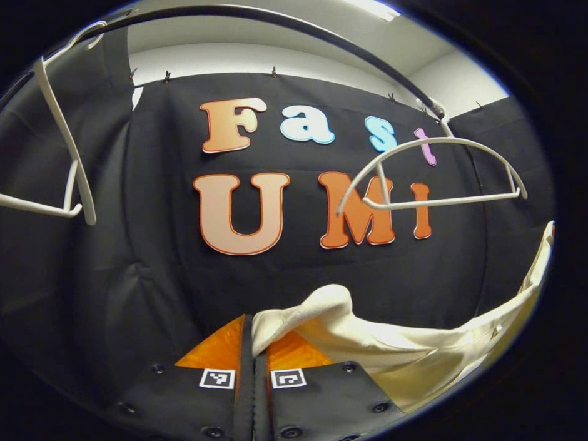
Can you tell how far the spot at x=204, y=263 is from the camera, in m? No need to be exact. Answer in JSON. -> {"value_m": 0.63}
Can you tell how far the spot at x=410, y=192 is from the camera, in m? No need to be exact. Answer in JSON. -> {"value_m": 0.81}
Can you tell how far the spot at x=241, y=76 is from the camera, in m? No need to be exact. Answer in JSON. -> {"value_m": 0.71}
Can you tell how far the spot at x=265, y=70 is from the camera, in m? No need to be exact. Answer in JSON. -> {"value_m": 0.75}
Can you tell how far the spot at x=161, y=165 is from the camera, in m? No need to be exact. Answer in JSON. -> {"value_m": 0.61}
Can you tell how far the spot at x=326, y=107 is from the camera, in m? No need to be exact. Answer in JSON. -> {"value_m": 0.77}
